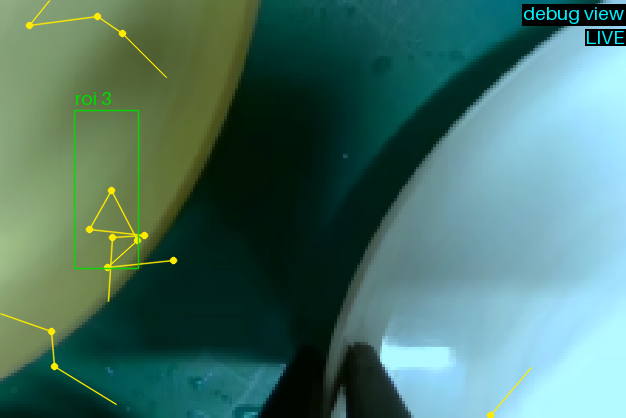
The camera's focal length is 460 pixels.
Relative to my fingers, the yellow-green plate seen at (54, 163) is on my left.
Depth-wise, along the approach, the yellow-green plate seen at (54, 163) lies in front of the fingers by 0.3 in.
